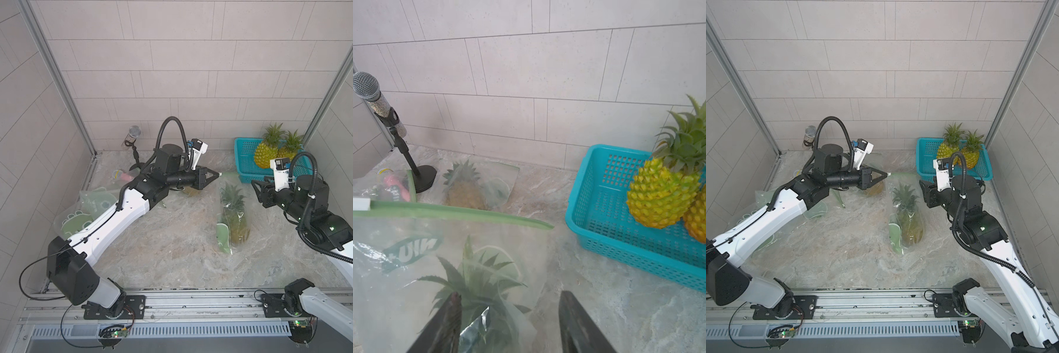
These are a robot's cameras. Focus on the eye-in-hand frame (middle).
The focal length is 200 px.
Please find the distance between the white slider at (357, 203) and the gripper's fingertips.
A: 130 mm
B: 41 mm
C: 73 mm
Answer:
A
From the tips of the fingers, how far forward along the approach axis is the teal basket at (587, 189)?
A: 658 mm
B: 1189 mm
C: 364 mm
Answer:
C
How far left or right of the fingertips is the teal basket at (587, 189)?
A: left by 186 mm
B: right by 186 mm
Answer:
B
